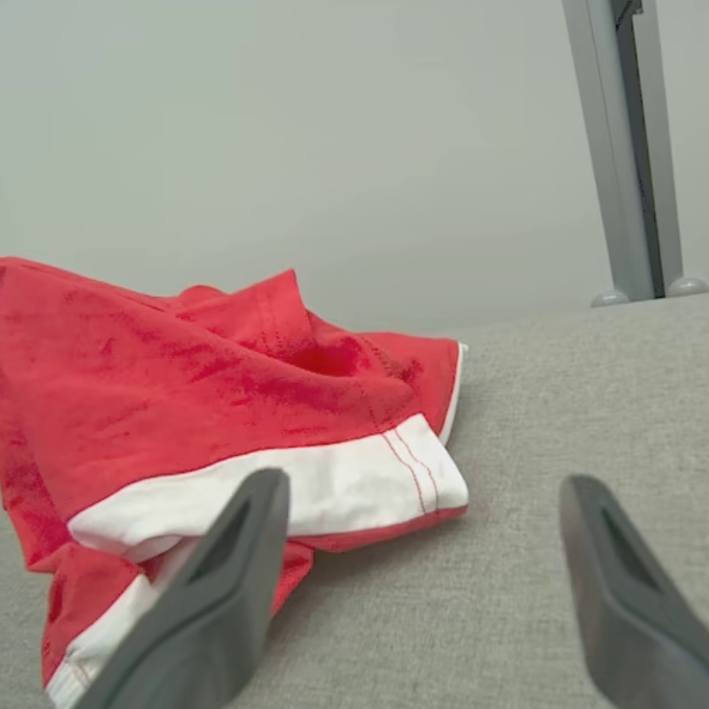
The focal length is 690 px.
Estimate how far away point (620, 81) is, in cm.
55.9
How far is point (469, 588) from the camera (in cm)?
22.3
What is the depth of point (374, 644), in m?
0.216
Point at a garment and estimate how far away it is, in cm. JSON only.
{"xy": [149, 396], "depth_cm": 23.1}
